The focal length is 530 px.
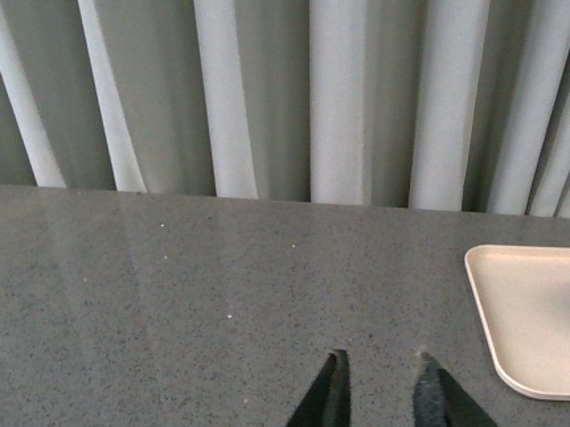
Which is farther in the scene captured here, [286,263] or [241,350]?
[286,263]

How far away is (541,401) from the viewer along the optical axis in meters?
0.39

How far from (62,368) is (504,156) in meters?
0.55

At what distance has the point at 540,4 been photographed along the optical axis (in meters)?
0.55

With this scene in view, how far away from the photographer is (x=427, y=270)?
0.56 m

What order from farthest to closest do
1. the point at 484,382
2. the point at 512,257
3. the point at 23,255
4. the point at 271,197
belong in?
1. the point at 271,197
2. the point at 23,255
3. the point at 512,257
4. the point at 484,382

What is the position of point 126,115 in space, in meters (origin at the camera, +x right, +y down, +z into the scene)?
(-0.193, -0.119, 0.676)

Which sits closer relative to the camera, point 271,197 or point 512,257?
point 512,257

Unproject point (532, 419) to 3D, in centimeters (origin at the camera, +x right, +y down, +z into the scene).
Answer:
(18.7, 15.6, 37.3)

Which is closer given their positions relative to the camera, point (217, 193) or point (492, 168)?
point (492, 168)

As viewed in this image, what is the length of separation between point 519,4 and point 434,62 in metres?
0.11

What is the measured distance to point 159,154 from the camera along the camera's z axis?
0.73 m

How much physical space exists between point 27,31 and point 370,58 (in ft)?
1.33

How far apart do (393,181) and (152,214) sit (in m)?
0.32

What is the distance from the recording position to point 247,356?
0.45 meters

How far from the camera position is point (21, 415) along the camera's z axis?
1.311ft

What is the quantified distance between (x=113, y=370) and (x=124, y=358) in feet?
0.05

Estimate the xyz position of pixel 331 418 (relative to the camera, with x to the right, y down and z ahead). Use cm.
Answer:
(0.7, 3.0, 7.5)

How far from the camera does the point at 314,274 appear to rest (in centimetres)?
56.0

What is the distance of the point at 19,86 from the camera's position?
0.69m

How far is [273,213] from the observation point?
692mm

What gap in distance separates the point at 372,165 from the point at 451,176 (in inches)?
4.09

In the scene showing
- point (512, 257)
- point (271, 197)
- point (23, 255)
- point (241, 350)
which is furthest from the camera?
point (271, 197)
